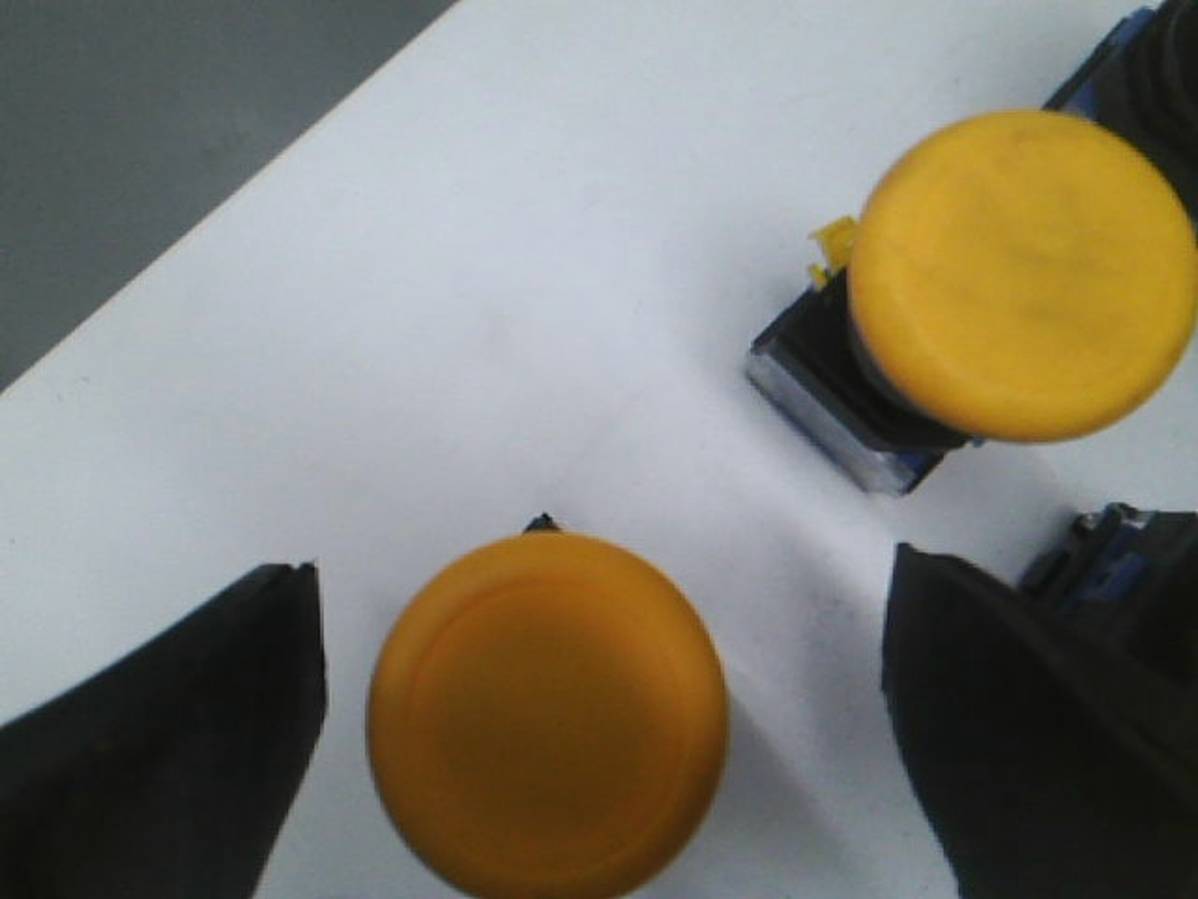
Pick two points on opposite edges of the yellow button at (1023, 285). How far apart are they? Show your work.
Real size ≈ 3.8 cm
Edges: (1023, 111), (1023, 441)
Size in pixels = 441 − 111 = 330 px
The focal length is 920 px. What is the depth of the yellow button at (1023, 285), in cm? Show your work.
Depth = focal length × real size ÷ size in pixels = 920 × 3.8 ÷ 330 = 10.6 cm
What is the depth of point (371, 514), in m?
0.174
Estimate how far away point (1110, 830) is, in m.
0.073
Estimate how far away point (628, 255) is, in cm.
18.1
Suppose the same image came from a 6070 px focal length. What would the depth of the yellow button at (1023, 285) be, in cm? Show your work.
Depth = focal length × real size ÷ size in pixels = 6070 × 3.8 ÷ 330 = 69.9 cm
